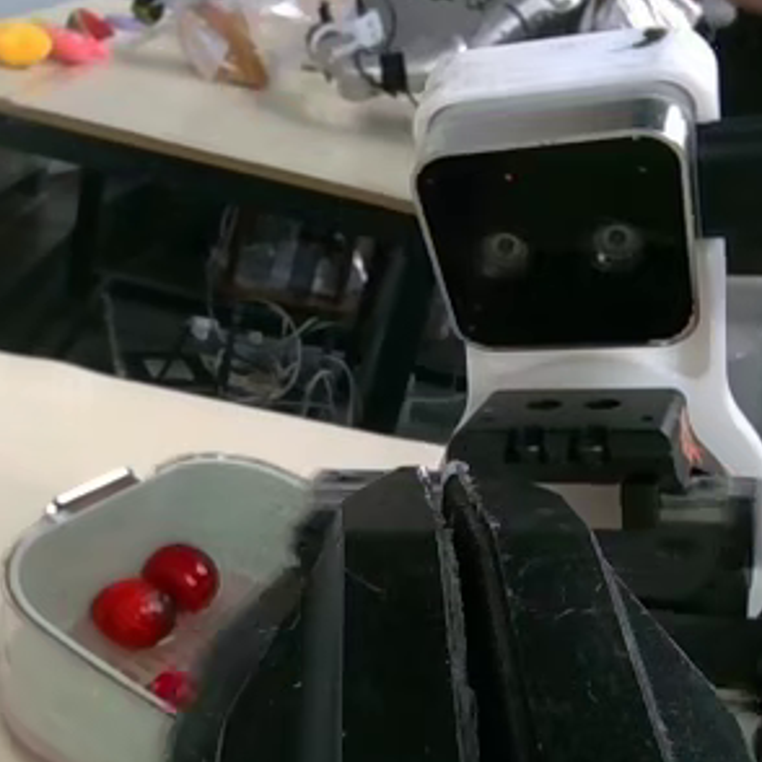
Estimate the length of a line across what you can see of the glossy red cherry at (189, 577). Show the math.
Physical size ≈ 3.0 cm
Opposite edges: (157, 552), (214, 597)
Size in pixels = √((214 - 157)² + (597 - 552)²) = 73 px
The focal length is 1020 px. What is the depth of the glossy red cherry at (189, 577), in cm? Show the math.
Depth = focal length × physical size / size in pixels = 1020 × 3.0 / 73 = 41.9 cm
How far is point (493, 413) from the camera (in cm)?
17.0
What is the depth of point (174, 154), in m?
1.19
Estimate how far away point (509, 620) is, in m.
0.07
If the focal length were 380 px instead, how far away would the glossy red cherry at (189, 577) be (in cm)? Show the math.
Depth = focal length × physical size / size in pixels = 380 × 3.0 / 73 = 15.6 cm
